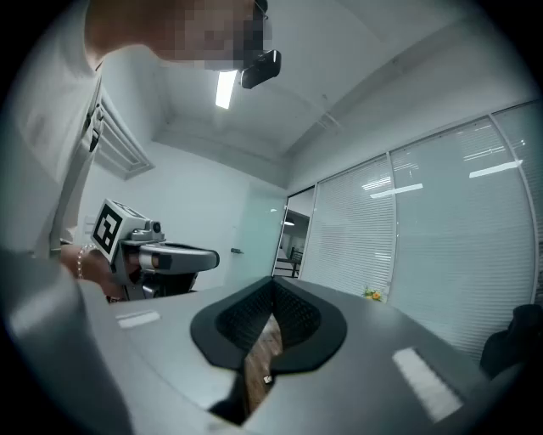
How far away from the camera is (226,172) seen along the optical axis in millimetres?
2409

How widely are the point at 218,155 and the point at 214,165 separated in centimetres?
25.9

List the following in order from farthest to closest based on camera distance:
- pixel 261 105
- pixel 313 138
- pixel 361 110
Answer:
pixel 313 138
pixel 261 105
pixel 361 110

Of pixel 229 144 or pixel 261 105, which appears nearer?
pixel 261 105

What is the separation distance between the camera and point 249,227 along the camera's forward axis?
2422mm

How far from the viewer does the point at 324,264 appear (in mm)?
1396

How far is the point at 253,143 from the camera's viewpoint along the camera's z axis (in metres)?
2.71

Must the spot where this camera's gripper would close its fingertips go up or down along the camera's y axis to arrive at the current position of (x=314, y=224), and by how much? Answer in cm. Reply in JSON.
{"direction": "down", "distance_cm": 9.3}

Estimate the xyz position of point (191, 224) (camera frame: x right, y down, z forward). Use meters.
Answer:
(-1.450, 0.185, 2.064)

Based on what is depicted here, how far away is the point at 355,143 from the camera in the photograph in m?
1.36

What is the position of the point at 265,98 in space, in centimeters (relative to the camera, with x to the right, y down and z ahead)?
(-12.5, -198.3, 173.9)

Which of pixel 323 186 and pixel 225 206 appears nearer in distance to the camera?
pixel 323 186

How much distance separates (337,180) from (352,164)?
0.30 metres

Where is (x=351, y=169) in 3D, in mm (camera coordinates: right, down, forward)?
(971, -551, 1378)

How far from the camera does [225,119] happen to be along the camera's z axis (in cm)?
226.0

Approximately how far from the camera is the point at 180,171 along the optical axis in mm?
2077

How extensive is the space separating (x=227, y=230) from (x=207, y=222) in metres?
0.40

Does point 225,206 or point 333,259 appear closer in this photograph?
point 333,259

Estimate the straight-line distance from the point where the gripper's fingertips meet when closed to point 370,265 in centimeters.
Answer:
125.4

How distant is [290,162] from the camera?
3012 millimetres

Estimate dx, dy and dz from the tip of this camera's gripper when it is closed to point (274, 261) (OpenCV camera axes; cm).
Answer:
(4.8, 89.7, 239.8)

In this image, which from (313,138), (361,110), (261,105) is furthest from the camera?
(313,138)

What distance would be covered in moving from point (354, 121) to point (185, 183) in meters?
2.98

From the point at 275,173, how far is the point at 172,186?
6.974ft

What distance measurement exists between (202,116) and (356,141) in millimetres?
2942

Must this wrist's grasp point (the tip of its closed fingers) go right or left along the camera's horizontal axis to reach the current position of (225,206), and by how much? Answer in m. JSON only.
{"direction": "left", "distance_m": 0.881}

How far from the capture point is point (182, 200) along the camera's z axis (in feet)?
6.73
